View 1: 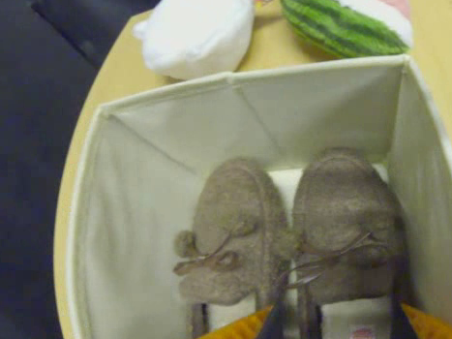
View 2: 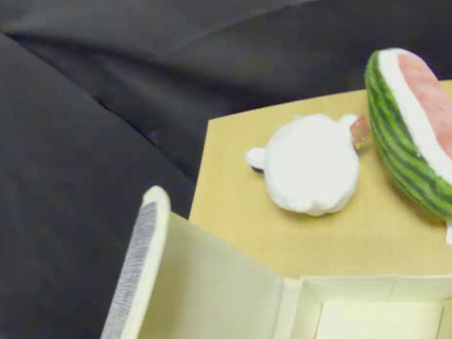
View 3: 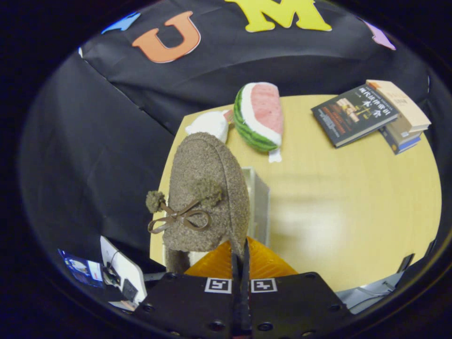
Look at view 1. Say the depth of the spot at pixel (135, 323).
19.1 cm.
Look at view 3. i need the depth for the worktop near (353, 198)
28.5 cm.
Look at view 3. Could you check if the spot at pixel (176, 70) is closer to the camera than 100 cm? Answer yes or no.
Yes.
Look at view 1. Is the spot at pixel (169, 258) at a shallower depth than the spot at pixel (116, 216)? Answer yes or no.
No.
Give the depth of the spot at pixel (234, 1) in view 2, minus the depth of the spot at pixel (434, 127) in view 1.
46.7 cm.
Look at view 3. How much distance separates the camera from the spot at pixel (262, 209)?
30.2 cm.
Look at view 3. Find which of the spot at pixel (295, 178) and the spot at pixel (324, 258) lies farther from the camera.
The spot at pixel (295, 178).
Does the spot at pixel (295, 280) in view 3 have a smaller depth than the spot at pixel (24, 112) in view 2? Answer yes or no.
Yes.
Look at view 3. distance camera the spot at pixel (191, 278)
6.2 cm.
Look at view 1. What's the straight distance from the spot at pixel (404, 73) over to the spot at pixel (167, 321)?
25.4 cm.
